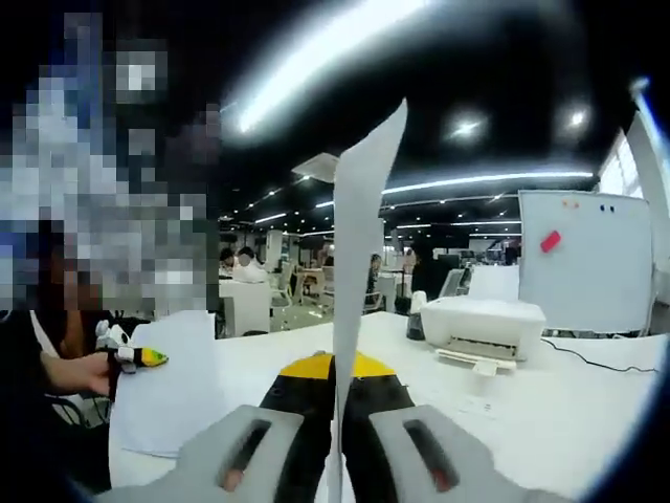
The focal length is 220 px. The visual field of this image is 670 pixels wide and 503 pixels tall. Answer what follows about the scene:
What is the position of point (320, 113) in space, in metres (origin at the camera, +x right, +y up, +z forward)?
(-0.188, 1.712, 2.293)

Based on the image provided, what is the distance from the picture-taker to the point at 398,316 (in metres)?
1.062

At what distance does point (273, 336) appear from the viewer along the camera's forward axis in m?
0.706

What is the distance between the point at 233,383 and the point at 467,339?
0.686 meters

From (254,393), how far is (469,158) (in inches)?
149.11

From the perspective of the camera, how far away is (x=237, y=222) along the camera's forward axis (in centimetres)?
486.2

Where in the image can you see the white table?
(564, 409)

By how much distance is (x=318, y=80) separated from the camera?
1.725 m

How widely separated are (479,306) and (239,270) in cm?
206.3

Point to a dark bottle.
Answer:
(416, 318)

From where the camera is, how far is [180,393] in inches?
11.27

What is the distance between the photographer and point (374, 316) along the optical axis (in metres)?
1.056

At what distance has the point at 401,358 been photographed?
0.569 m

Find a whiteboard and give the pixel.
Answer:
(581, 262)

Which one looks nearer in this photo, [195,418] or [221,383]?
[195,418]

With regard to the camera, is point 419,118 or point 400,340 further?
point 419,118

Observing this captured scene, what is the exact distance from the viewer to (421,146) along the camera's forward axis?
9.142 ft

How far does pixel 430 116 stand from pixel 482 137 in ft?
2.800

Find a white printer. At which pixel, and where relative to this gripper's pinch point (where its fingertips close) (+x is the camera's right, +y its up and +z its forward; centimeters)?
(487, 324), offset (43.1, -15.0, 38.4)

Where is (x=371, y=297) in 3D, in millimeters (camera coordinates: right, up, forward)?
(490, -604, 3044)

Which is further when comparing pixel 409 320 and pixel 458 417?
pixel 409 320
